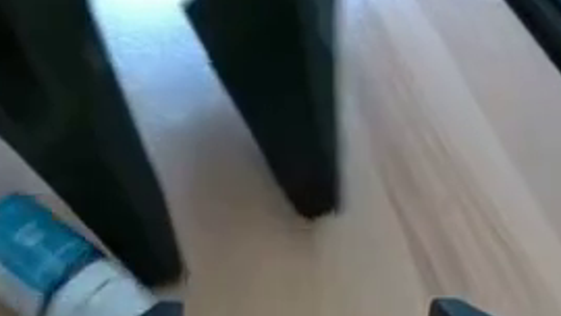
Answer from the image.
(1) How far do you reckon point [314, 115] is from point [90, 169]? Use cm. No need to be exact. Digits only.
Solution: 6
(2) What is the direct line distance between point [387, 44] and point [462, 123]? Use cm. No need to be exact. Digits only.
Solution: 4
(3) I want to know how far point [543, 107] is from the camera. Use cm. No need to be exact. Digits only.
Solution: 24
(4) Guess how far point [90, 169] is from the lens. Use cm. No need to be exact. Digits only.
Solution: 13
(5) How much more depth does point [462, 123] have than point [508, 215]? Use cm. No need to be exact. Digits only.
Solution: 3
